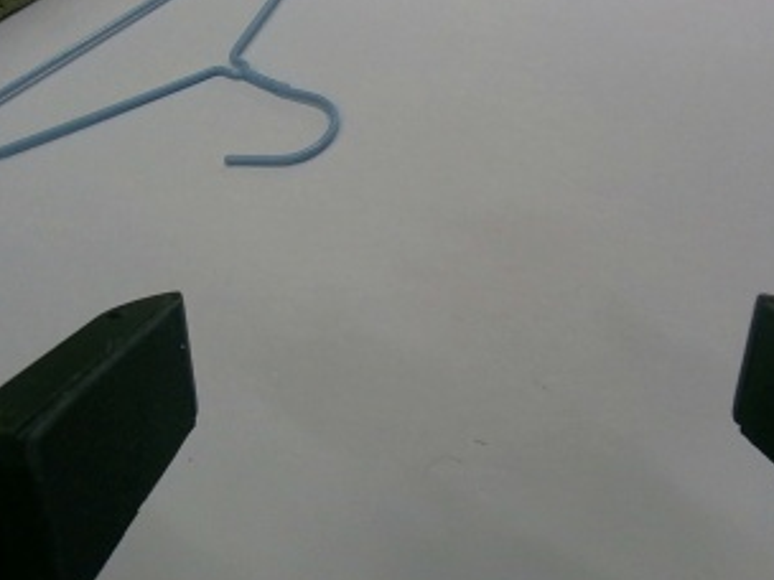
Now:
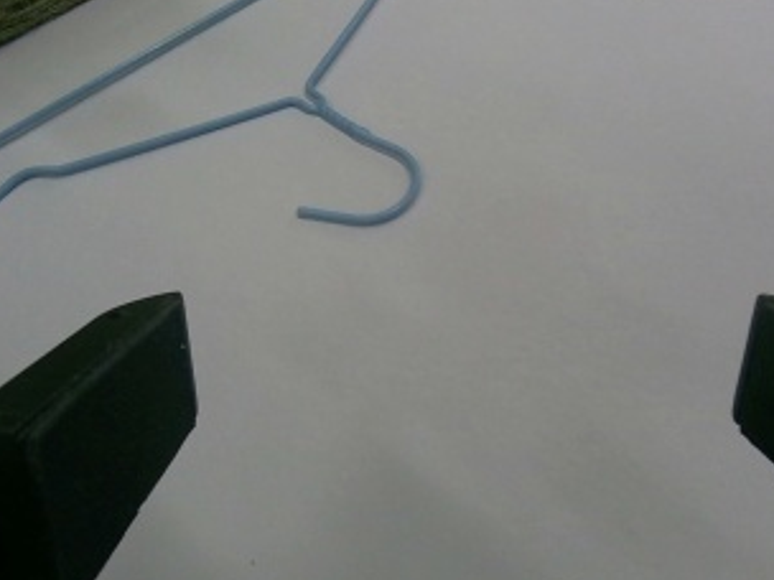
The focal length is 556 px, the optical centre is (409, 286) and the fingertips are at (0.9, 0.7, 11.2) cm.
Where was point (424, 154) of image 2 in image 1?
[341, 100]
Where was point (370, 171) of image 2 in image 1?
[291, 120]
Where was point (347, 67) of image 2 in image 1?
[269, 36]
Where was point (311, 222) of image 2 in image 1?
[237, 169]
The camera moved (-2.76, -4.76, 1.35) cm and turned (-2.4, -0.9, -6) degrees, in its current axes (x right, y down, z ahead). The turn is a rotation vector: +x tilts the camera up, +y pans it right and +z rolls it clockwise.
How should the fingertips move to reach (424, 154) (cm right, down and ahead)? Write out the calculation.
In image 1: (341, 100)
Lens distortion: small
Without the rotation = (341, 100) rotated by (2.4, 0.9, 6) degrees = (370, 68)
Parallax in y = 68 - 154 = -86 px
Pixels from centre = 68 - 286 = -218 px
Depth = (focal length * move down - pixels from centre * move ahead) / parallax = (556 * (-4.76) - (-218) * 1.35) / (-86) = (-2646.56 - (-294.3)) / (-86) = -2352.26 / (-86) = 27.4 cm
Right of the camera = (x - centre x) * depth / focal length = (424 - 409) * 27.4 / 556 = 0.7 cm
Down from the camera = (y - centre y) * depth / focal length = (154 - 286) * 27.4 / 556 = -6.5 cm
From the fingertips = (right, down, depth) - fingertips = (0.7, -6.5, 27.4) - (0.9, 0.7, 11.2) = (-0.2, -7.2, 16.2) cm
Would the fingertips close on that exact spot? no
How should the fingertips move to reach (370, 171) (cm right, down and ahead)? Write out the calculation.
In image 1: (291, 120)
Lens distortion: small
Without the rotation = (291, 120) rotated by (2.4, 0.9, 6) degrees = (318, 84)
Parallax in y = 84 - 171 = -87 px
Pixels from centre = 84 - 286 = -202 px
Depth = (focal length * move down - pixels from centre * move ahead) / parallax = (556 * (-4.76) - (-202) * 1.35) / (-87) = (-2646.56 - (-272.7)) / (-87) = -2373.86 / (-87) = 27.3 cm
Right of the camera = (x - centre x) * depth / focal length = (370 - 409) * 27.3 / 556 = -1.9 cm
Down from the camera = (y - centre y) * depth / focal length = (171 - 286) * 27.3 / 556 = -5.6 cm
From the fingertips = (right, down, depth) - fingertips = (-1.9, -5.6, 27.3) - (0.9, 0.7, 11.2) = (-2.8, -6.3, 16.1) cm
Would the fingertips close on that exact spot? no
